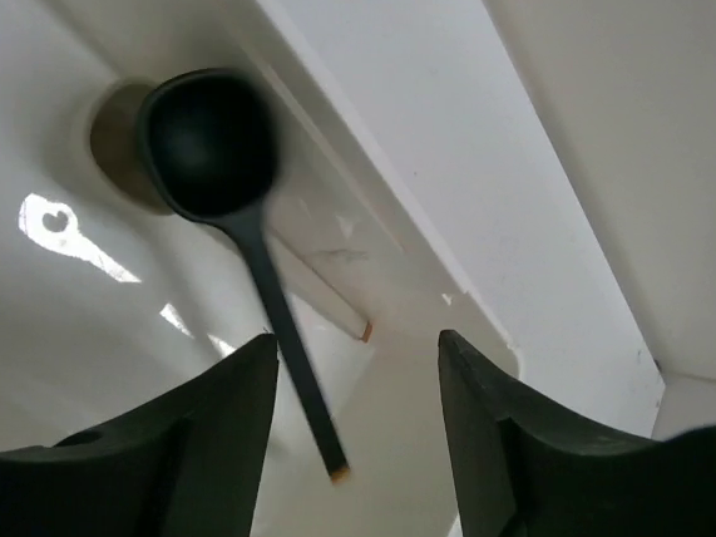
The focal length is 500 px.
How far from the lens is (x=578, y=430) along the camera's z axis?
0.236ft

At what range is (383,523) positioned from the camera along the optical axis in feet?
0.724

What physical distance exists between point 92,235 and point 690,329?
1.960 ft

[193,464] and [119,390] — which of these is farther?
[119,390]

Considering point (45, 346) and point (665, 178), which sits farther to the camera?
point (665, 178)

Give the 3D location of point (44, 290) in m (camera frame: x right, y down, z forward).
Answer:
(-0.114, 0.008, 0.183)

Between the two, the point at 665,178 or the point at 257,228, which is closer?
the point at 257,228

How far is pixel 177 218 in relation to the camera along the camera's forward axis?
0.699ft

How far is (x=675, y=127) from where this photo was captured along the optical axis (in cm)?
35.7

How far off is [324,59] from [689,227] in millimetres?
356

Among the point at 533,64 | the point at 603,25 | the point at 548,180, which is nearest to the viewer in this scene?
the point at 603,25

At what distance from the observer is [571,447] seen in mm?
61

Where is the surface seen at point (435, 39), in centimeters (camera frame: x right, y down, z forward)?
(5.1, -14.9, 32.3)

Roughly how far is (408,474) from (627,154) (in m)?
0.323

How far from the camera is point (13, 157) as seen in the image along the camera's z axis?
6.92 inches

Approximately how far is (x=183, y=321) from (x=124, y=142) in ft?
0.280

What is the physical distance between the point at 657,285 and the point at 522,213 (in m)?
0.227

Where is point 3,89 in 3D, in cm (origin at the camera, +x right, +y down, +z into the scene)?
(-12.2, -6.1, 17.3)

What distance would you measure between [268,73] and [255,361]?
90 millimetres

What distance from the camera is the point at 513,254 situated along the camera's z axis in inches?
15.27

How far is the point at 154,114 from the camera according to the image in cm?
15.5

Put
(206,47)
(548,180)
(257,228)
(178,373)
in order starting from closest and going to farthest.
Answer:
(206,47)
(257,228)
(178,373)
(548,180)

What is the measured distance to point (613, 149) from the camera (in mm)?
403
